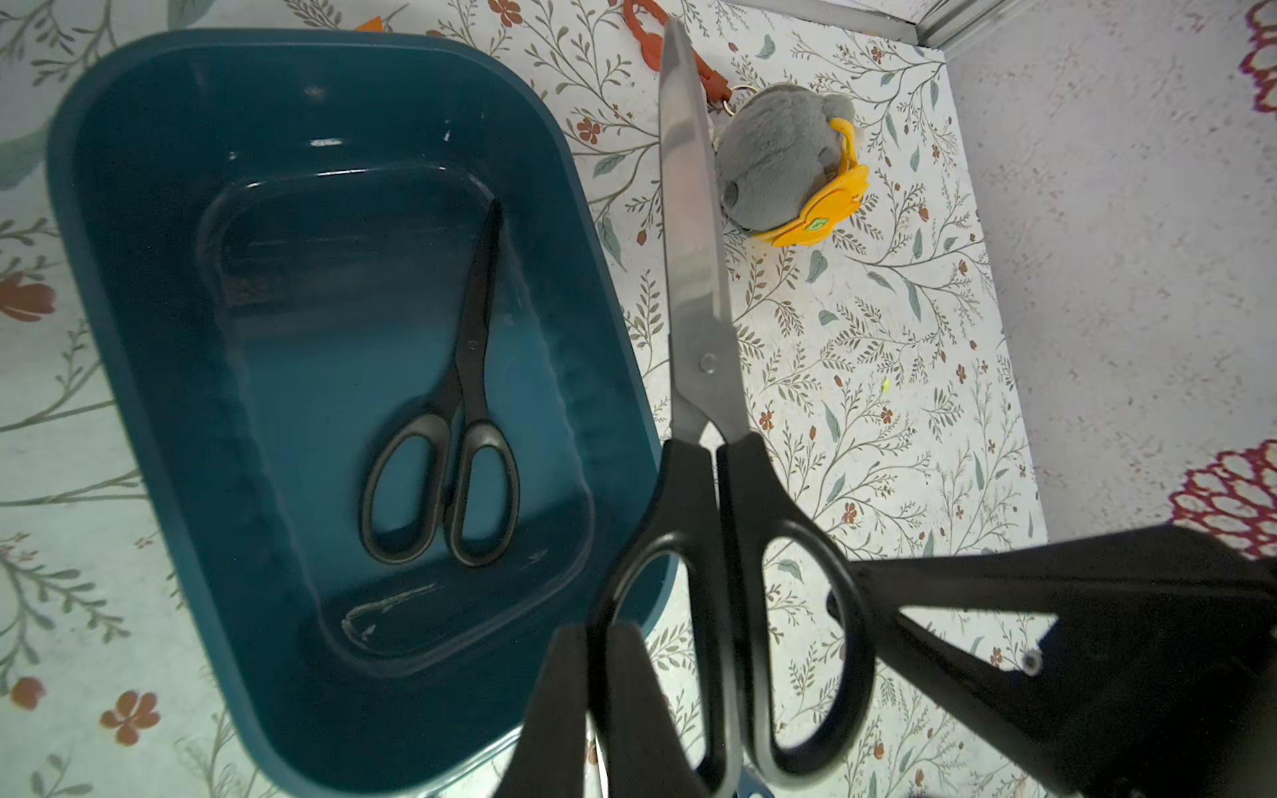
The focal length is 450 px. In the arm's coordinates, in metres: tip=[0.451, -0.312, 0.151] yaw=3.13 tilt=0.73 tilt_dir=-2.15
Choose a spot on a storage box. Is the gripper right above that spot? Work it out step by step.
Storage box: at (132, 289)
Going straight down, the gripper lands at: (483, 539)
Gap right in the picture ≈ -0.123 m
Gap up in the picture ≈ 0.090 m
Picture right, in the arm's axes = (cos(yaw), sin(yaw)) = (cos(3.13), sin(3.13)) = (-1.000, 0.012)
Picture up, in the arm's axes = (-sin(yaw), cos(yaw)) = (-0.012, -1.000)
Move = gap right × picture right + gap up × picture up = -0.123 × (-1.000, 0.012) + 0.090 × (-0.012, -1.000) = (0.122, -0.091) m
Goal = tip + move = (0.451, -0.312) + (0.122, -0.091) = (0.573, -0.403) m
Length of the move = √(0.122² + (-0.091)²) = 0.152 m
Lined up (within 0.02 m)? 0.152 ≥ 0.02, so no
